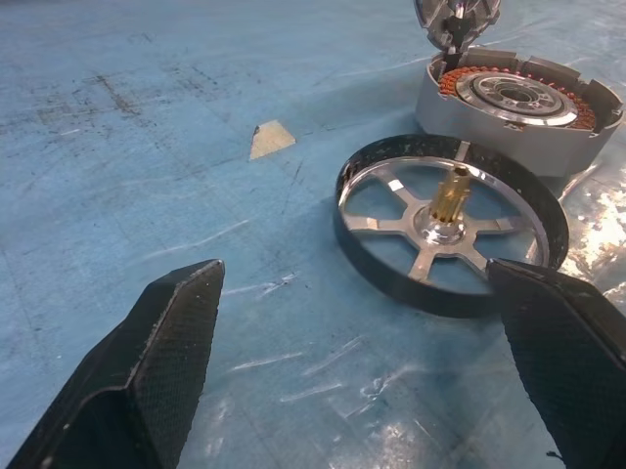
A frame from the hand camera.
- which farther the point at column 516, row 206 vs the point at column 311, row 382: point at column 516, row 206
- sensor-to-point at column 370, row 308 distance (m): 0.132
- farther from lens, the point at column 44, row 236 or the point at column 548, row 283: point at column 44, row 236
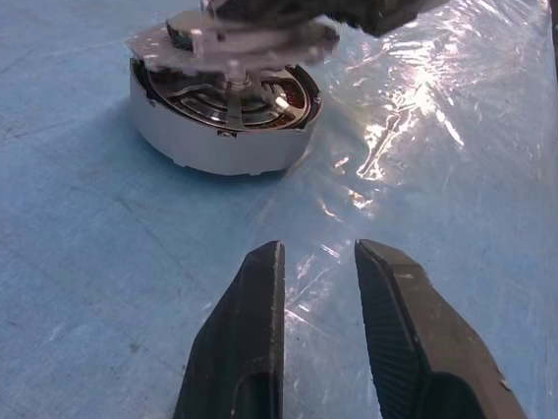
- which farther the point at column 548, row 78 vs the point at column 391, row 311: point at column 548, row 78
- sensor-to-point at column 9, row 231 distance (m): 0.139
- farther from lens, the point at column 250, row 88 or the point at column 274, row 278: point at column 250, row 88
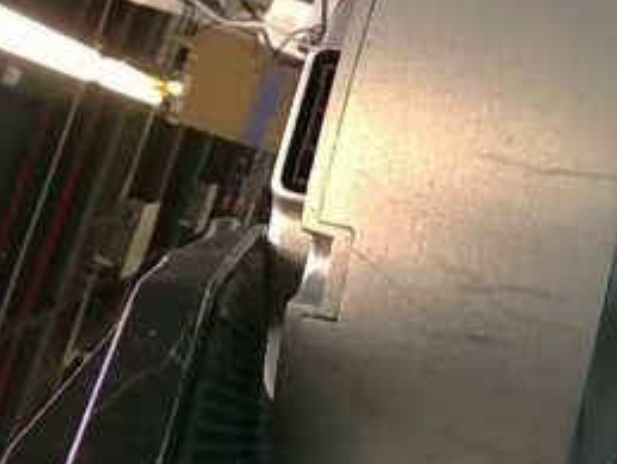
- sensor-to-point at column 570, row 77 distance (m): 0.086
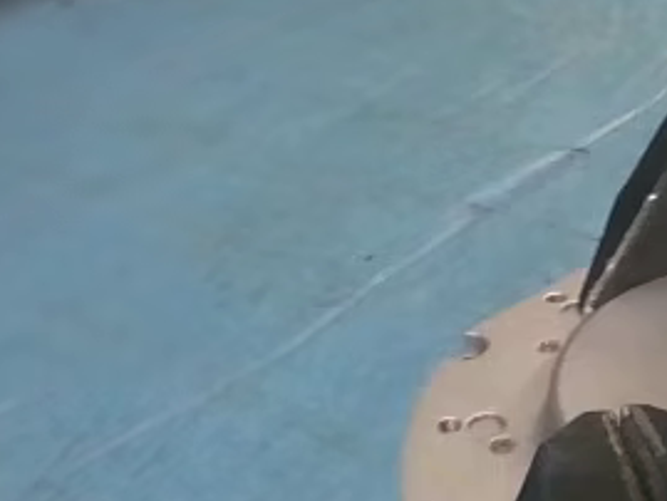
- sensor-to-point at column 58, row 484 distance (m): 0.180
